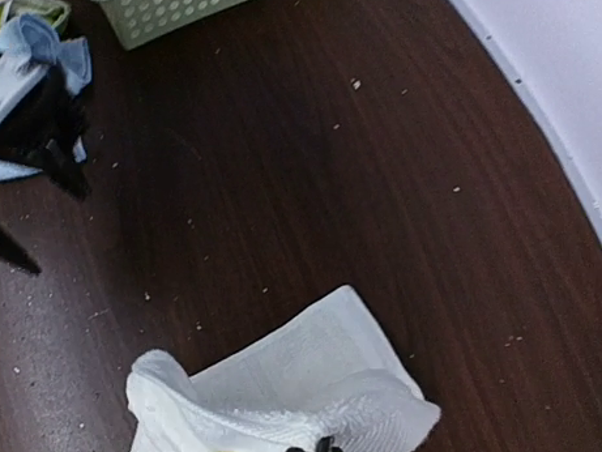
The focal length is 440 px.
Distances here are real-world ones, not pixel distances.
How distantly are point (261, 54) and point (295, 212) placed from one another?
17.2 centimetres

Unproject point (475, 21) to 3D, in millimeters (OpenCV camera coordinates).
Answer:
(216, -254, 481)

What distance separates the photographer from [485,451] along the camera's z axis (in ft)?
1.003

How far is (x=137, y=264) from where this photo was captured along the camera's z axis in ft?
1.105

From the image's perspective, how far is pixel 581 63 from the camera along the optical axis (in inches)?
14.51

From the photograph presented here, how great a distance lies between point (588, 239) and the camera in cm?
37.8

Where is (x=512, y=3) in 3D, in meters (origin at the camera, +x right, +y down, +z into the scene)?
(0.241, -0.256, 0.424)

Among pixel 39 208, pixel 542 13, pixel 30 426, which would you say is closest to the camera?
pixel 30 426

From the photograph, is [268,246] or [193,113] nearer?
[268,246]

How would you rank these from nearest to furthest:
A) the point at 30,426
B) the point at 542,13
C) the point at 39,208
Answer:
the point at 30,426 → the point at 39,208 → the point at 542,13

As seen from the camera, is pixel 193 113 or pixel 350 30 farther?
pixel 350 30

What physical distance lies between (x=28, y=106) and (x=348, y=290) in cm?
26.0

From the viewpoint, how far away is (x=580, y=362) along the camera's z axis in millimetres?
336

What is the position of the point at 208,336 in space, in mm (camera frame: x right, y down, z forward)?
(-70, 83, 323)

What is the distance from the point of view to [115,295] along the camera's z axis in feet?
1.072

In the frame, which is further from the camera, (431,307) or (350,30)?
(350,30)

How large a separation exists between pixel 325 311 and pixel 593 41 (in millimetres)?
364

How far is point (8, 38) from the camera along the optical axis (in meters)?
0.313

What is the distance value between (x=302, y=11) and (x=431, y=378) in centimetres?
38.6

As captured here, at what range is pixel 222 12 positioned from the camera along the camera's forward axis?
43.5 cm

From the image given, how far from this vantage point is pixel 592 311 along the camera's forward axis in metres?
0.353

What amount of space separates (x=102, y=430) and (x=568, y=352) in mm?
398

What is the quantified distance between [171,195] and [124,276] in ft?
0.255
